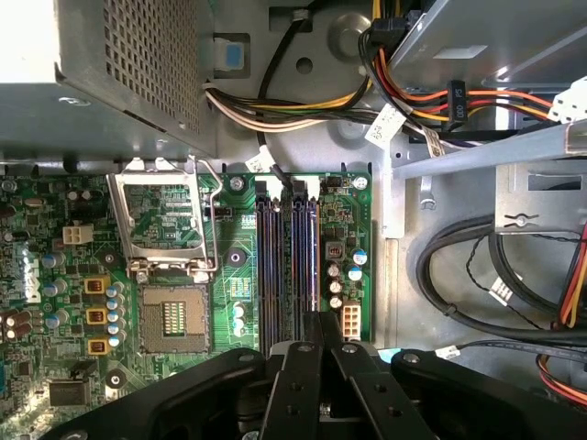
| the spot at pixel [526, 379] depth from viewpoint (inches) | 9 |
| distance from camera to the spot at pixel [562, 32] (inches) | 5 |
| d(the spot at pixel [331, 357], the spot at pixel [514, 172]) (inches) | 5 |
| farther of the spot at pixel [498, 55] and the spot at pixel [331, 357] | spot at pixel [498, 55] |
